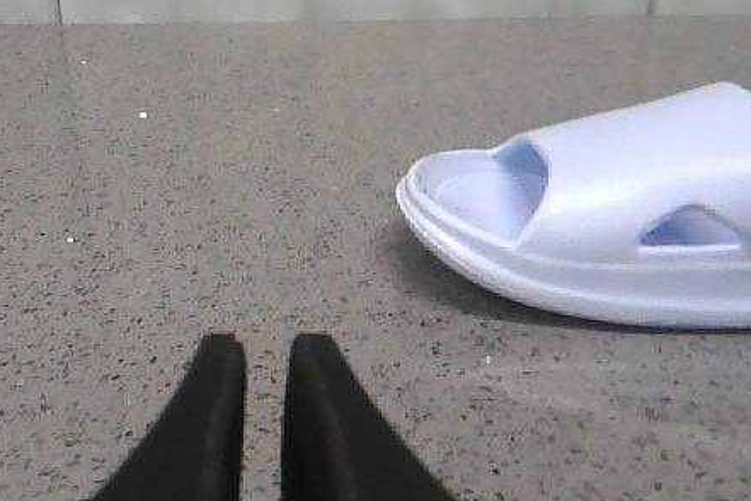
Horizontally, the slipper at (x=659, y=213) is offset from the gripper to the right.
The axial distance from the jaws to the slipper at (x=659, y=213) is six inches.
